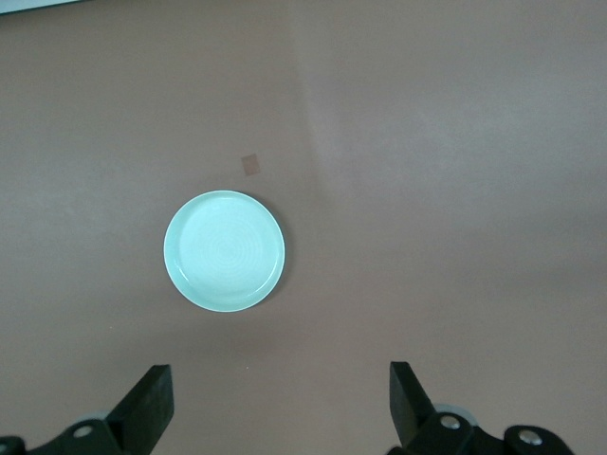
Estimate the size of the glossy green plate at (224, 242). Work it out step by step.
True size ≈ 18.5 cm
Opposite edges: (224, 191), (224, 311)
Size in pixels = 311 - 191 = 120 px
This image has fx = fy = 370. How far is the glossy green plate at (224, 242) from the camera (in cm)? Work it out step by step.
Distance from the camera = focal length · true size / size in pixels = 370 · 18.5 / 120 = 57.0 cm
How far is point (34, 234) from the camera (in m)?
0.580
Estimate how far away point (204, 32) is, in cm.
54.8
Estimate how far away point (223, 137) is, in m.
0.557
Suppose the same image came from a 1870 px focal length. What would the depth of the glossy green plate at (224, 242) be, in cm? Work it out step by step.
Distance from the camera = focal length · true size / size in pixels = 1870 · 18.5 / 120 = 288.3 cm
